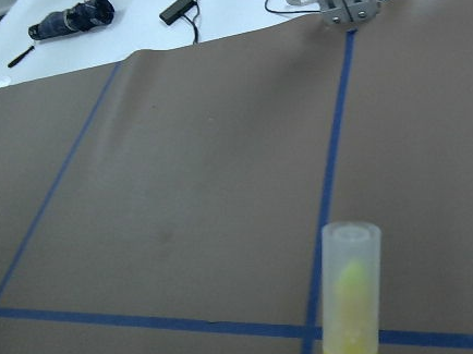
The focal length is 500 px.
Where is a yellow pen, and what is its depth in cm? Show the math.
Location: (351, 243)
Edges: (323, 314), (377, 314)
Span in pixels = 377 - 323 = 54 px
Real span ≈ 1.6 cm
Depth = focal length * real span / span in pixels = 500 * 1.6 / 54 = 14.8 cm
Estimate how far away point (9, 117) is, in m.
0.82
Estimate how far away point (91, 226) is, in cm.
63.5
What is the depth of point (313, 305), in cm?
43.1
